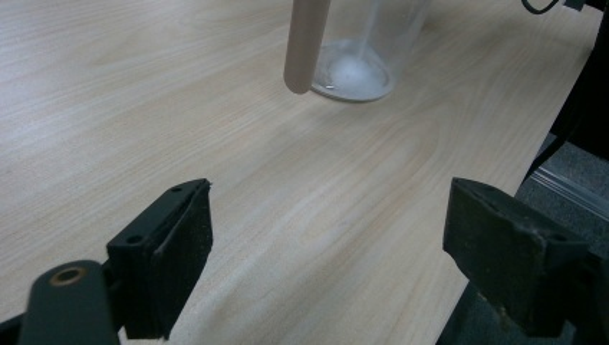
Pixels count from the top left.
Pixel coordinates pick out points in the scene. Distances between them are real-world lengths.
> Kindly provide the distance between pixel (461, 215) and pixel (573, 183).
141.9 cm or so.
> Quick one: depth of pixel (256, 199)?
The camera is 15.4 cm from pixel (256, 199).
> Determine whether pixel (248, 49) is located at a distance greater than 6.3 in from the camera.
Yes
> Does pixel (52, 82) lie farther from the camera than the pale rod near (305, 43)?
Yes
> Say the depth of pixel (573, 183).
About 114.0 cm.
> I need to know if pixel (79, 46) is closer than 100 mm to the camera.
No
